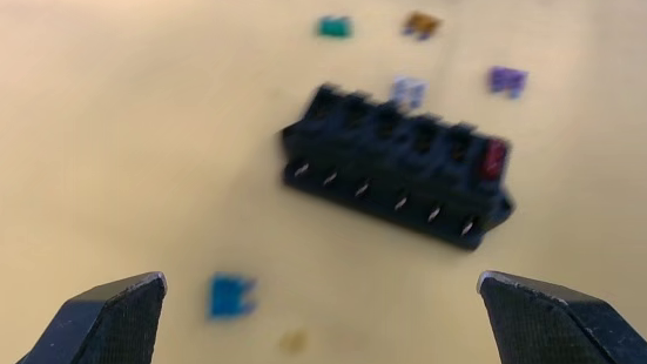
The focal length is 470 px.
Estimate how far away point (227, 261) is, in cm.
19.8
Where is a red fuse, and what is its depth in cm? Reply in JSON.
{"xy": [492, 167], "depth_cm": 18.2}
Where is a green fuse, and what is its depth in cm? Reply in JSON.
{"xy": [332, 26], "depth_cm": 27.8}
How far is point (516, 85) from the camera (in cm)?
25.0
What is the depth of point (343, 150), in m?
0.19
